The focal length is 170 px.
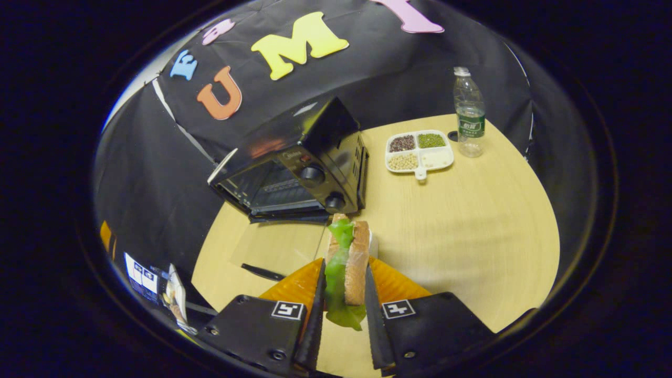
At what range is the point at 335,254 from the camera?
12.2 centimetres

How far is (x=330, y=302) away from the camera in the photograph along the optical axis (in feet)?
0.315

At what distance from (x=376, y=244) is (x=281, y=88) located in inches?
28.78

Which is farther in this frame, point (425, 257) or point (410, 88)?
point (410, 88)

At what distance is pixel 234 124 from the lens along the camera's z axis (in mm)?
732

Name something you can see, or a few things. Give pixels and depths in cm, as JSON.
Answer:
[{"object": "plastic bottle", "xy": [469, 118], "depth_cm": 21.7}, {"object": "oven", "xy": [294, 157], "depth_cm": 22.7}]

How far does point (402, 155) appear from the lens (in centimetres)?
38.0

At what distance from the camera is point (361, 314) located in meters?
0.094

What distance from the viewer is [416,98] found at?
46.9 cm

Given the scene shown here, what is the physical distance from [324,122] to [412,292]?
0.275 meters

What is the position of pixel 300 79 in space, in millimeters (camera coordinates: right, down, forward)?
(-147, -507, 512)

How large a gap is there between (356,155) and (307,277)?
30.2cm

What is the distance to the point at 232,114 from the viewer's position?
68.0 cm

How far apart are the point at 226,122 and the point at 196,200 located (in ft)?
1.896

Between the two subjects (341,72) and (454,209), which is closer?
(454,209)

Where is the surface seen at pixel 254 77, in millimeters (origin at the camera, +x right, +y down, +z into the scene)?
(-373, -584, 510)

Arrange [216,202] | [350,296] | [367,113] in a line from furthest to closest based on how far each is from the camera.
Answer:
1. [216,202]
2. [367,113]
3. [350,296]

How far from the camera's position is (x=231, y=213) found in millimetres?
657
